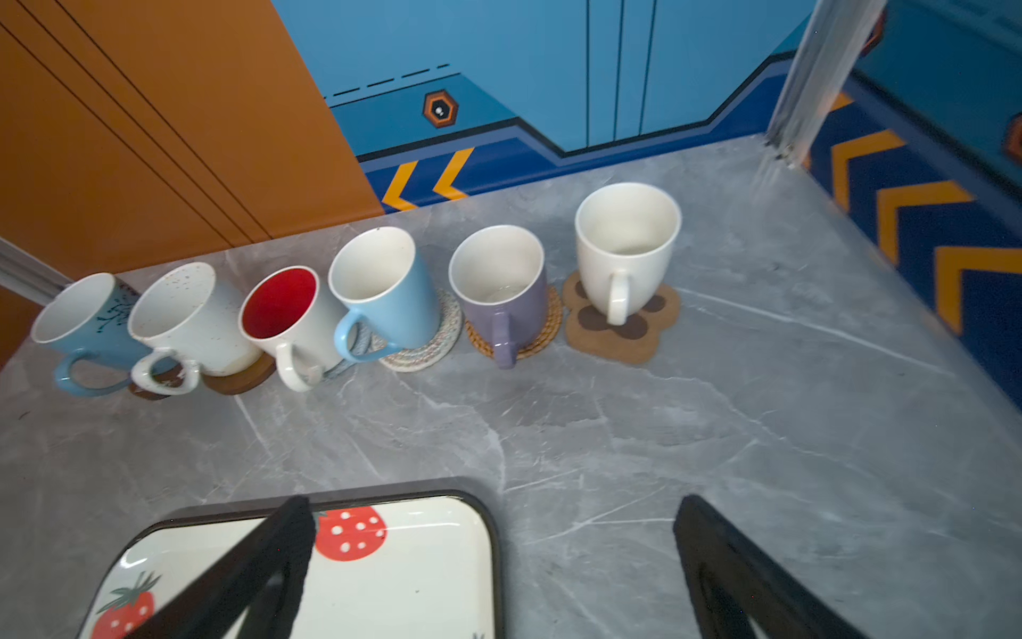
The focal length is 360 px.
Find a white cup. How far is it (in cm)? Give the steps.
Location: (189, 331)
Endpoints: (162, 277), (201, 374)
Span in pixels = sqrt((201 - 162)^2 + (374 - 277)^2) = 105 px
Real span: about 10.8 cm
Depth = focal length * real span / span in pixels = 360 * 10.8 / 105 = 37.0 cm
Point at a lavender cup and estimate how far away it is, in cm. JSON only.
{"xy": [495, 271], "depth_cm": 37.2}
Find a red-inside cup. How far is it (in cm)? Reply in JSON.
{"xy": [278, 302], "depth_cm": 38.5}
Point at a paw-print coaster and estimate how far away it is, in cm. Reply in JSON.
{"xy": [629, 342], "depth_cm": 34.6}
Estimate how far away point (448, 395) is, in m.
0.363
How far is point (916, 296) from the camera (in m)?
0.370
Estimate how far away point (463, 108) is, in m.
0.461
